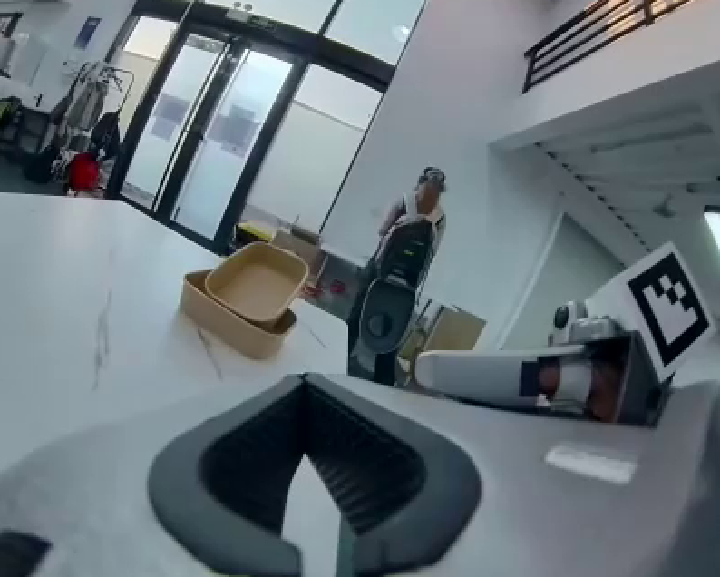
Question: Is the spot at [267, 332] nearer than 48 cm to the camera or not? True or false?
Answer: True.

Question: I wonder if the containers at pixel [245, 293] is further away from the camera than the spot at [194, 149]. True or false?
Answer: False.

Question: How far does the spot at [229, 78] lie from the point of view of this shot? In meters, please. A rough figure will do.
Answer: 2.28

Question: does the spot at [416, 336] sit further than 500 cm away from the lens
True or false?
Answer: False.

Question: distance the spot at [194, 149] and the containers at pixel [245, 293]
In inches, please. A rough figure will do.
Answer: 117

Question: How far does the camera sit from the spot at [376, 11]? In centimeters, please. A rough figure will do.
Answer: 234

